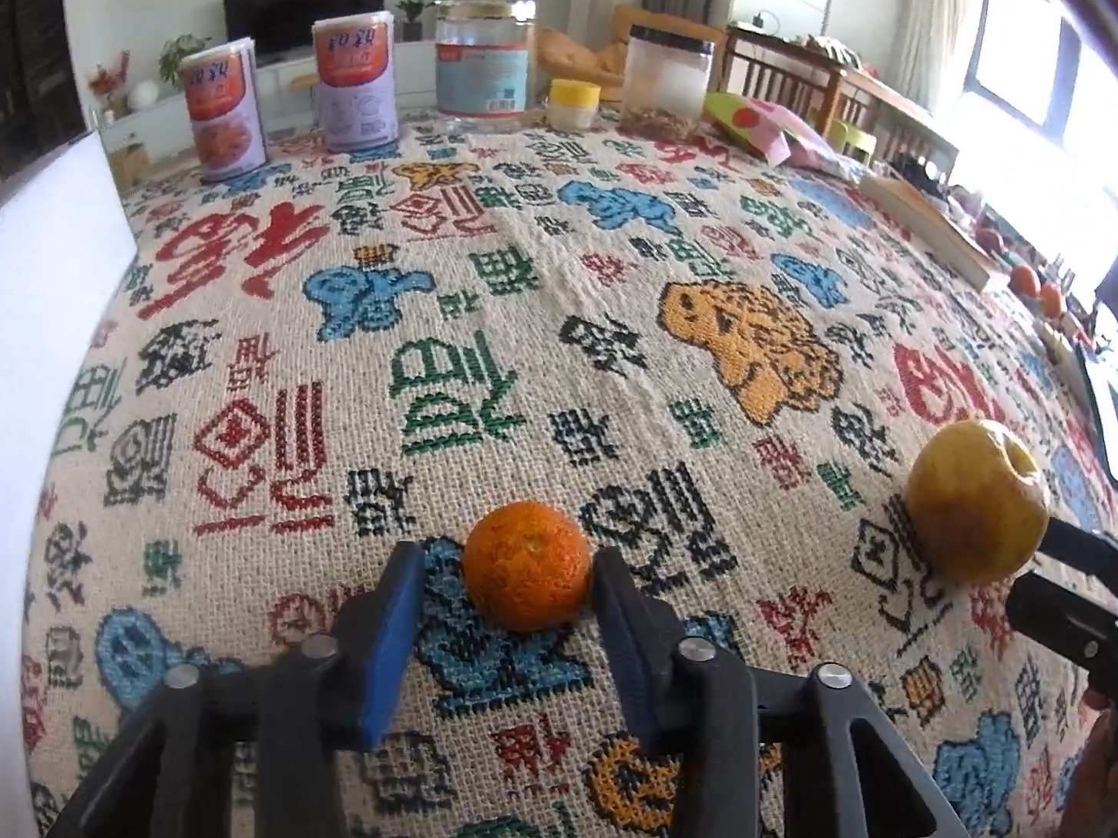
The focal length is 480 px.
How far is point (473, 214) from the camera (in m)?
0.249
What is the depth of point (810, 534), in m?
0.134
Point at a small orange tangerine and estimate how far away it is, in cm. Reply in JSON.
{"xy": [528, 565], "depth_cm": 10.4}
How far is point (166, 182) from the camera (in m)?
0.326
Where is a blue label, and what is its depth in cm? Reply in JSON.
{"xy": [485, 57], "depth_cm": 29.5}
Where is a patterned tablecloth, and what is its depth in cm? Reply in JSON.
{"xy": [481, 326], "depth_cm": 18.8}
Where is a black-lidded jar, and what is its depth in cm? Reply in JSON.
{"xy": [666, 76], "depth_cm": 33.6}
